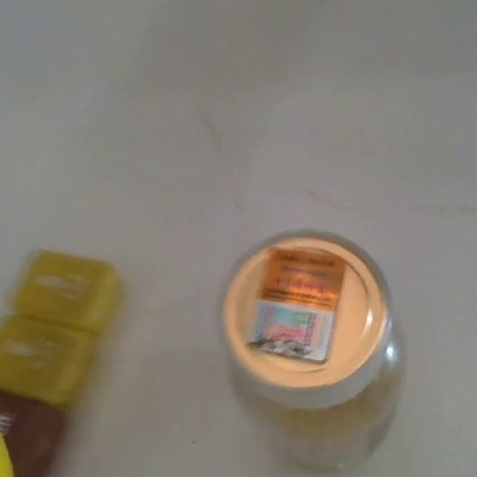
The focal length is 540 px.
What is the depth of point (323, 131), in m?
0.26
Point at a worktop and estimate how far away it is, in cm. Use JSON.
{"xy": [446, 90], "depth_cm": 26.2}
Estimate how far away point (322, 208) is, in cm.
24.2
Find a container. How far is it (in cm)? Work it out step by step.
Location: (47, 337)
Edge pixels: (26, 396), (48, 324)
Apparent span = √((48 - 26)² + (396 - 324)²) = 75 px
Real span ≈ 2.8 cm
Distance = focal length × real span / apparent span = 540 × 2.8 / 75 = 20.2 cm
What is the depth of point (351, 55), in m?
0.28
